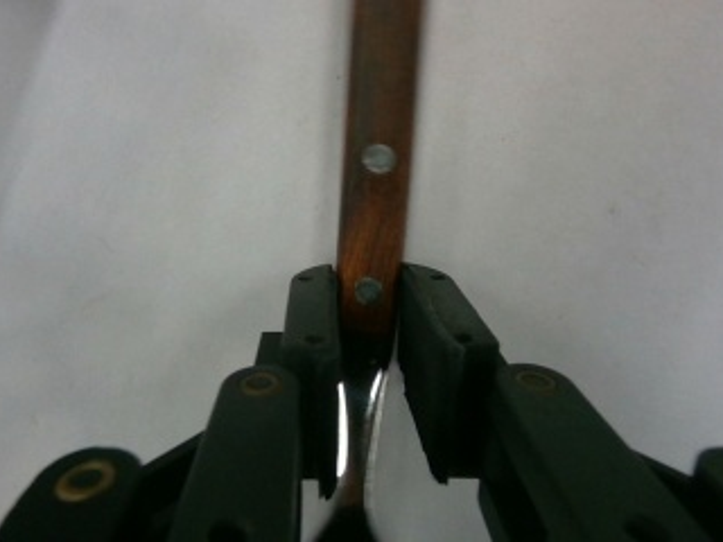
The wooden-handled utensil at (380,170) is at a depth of 0.09 meters.
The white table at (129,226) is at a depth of 0.11 meters.
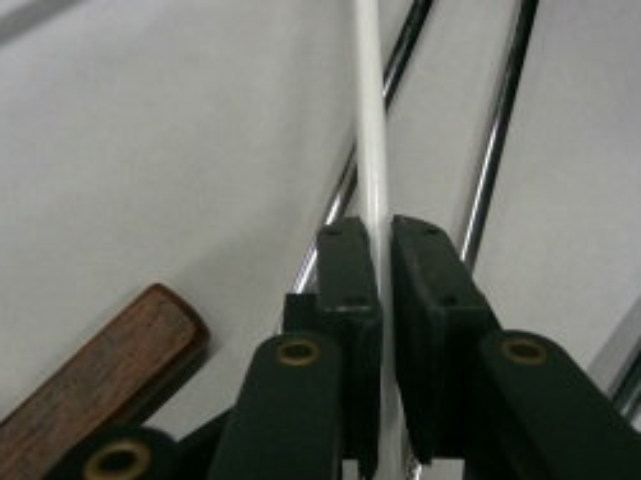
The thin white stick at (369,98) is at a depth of 0.12 meters.
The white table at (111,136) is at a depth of 0.13 meters.
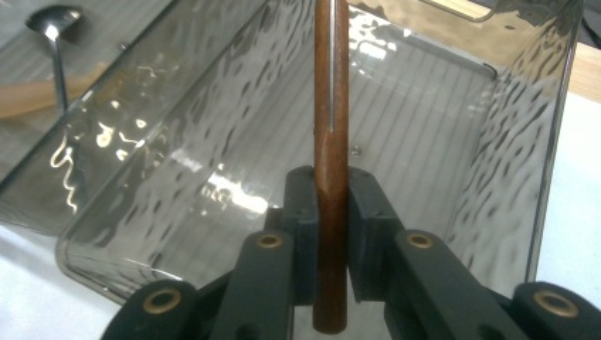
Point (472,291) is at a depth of 0.06 meters.
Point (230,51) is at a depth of 0.15 meters.
